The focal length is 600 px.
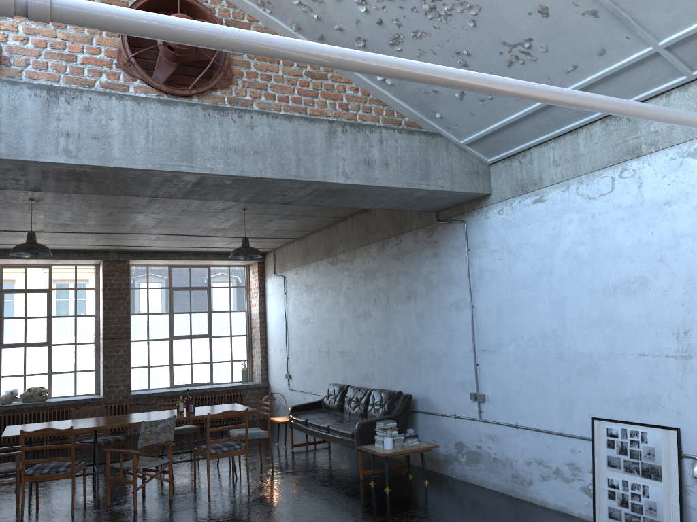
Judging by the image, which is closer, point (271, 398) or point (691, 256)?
point (691, 256)

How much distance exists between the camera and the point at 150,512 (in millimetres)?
6778

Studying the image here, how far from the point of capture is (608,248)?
559 cm

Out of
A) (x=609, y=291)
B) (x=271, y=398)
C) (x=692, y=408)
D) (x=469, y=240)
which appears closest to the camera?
(x=692, y=408)

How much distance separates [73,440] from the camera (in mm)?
6932

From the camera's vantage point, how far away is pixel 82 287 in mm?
13369

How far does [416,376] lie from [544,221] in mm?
3168

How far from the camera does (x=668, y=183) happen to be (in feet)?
16.6

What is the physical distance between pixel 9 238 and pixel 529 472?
31.5ft

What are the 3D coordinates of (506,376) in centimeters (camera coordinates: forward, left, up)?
(681, -178, -131)

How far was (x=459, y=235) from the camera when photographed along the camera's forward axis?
24.9 ft

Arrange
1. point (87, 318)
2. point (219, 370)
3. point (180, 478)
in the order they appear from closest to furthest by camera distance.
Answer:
point (180, 478), point (87, 318), point (219, 370)

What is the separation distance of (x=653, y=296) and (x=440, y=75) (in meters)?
3.39

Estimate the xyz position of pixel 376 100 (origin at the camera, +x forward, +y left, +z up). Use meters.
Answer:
(6.64, -0.31, 1.77)

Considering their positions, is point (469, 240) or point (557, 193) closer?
point (557, 193)

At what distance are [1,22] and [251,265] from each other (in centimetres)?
1004

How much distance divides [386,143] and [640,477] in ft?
13.1

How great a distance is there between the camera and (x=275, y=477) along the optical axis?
817 cm

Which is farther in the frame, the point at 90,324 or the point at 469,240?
the point at 90,324

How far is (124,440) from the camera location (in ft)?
29.7

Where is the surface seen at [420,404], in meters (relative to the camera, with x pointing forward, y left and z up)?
(8.38, -1.00, -2.00)

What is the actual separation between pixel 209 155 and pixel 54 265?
9.15 meters

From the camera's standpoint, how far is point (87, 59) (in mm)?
5330
